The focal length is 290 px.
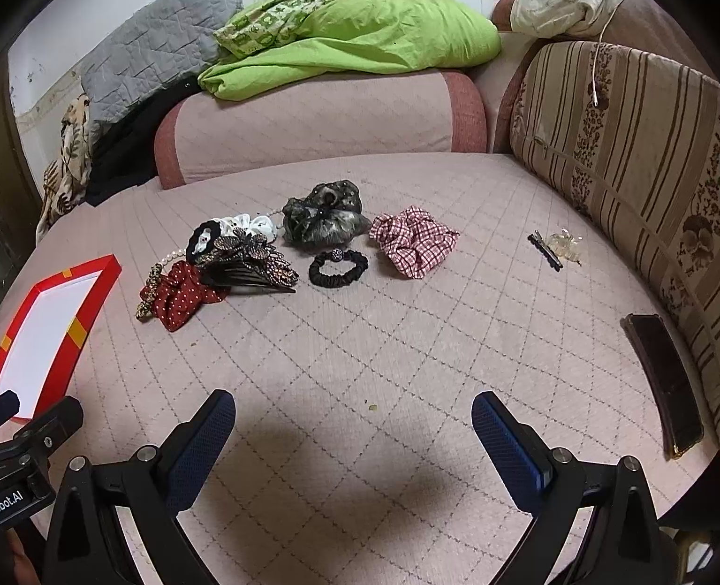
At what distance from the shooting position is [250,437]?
0.548ft

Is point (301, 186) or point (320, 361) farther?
point (301, 186)

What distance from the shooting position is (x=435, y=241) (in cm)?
26.6

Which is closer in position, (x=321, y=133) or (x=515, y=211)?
(x=515, y=211)

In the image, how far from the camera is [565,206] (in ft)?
1.30

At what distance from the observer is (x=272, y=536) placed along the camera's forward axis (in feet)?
0.39

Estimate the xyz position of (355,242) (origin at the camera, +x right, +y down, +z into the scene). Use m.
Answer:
(-0.005, -0.056, 0.320)

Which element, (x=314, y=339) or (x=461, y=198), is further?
(x=461, y=198)

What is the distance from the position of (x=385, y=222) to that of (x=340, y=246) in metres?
0.06

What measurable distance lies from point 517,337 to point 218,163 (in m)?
0.65

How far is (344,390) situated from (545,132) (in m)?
0.58

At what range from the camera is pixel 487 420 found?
9.1 centimetres

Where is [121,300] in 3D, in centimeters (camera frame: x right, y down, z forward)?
(-29.9, 0.5, 27.1)

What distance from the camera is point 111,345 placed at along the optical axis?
8.74 inches

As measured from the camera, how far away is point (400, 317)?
0.24 meters

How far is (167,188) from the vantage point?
0.56 meters

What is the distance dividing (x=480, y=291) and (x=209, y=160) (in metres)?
0.61

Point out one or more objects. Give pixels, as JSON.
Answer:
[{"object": "phone", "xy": [663, 375]}]
